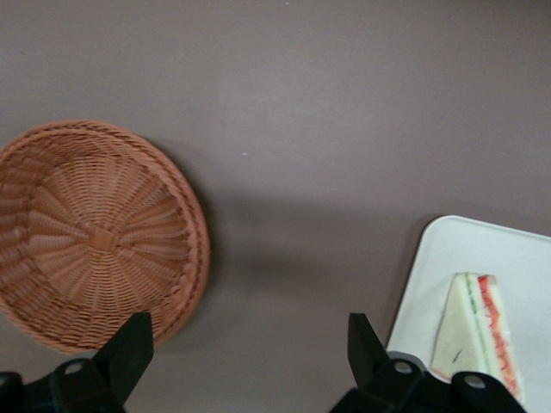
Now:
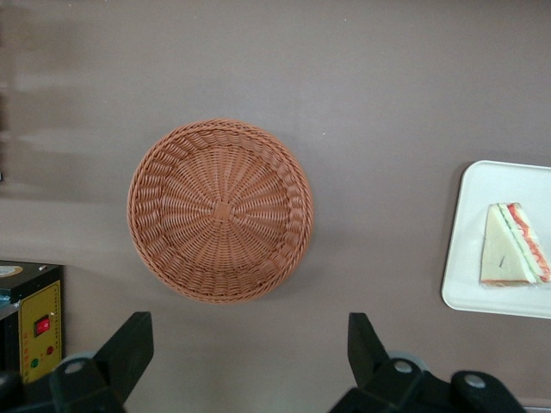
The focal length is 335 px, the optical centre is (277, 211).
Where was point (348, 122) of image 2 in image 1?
[278, 142]
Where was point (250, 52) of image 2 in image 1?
[156, 33]
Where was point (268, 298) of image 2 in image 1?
[158, 351]
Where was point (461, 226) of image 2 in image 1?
[414, 296]
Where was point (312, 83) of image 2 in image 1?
[234, 85]
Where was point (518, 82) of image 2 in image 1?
[515, 115]
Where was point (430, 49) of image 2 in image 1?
[399, 56]
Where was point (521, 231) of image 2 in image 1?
[488, 320]
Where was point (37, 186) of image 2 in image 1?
out of view
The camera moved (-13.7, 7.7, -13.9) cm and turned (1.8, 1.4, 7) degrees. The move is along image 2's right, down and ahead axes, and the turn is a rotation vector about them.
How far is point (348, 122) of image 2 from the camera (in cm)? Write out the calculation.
Match in image 1: (278, 142)
Lens distortion: small
Corrected for the turn = (278, 142) rotated by (-1.8, -1.4, -7) degrees = (262, 154)
Shift in x = 262 - 348 = -86 px
Pixels from centre = 262 - 277 = -15 px
Depth = (focal length * move right - pixels from centre * move ahead) / shift = (335 * (-13.7) - (-15) * (-13.9)) / (-86) = (-4589.5 - 208.5) / (-86) = -4798 / (-86) = 55.8 cm
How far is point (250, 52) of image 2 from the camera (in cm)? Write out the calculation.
Match in image 1: (156, 33)
Lens distortion: small
Corrected for the turn = (156, 33) rotated by (-1.8, -1.4, -7) degrees = (128, 61)
Shift in x = 128 - 250 = -122 px
Pixels from centre = 128 - 277 = -149 px
Depth = (focal length * move right - pixels from centre * move ahead) / shift = (335 * (-13.7) - (-149) * (-13.9)) / (-122) = (-4589.5 - 2071.1) / (-122) = -6660.6 / (-122) = 54.6 cm
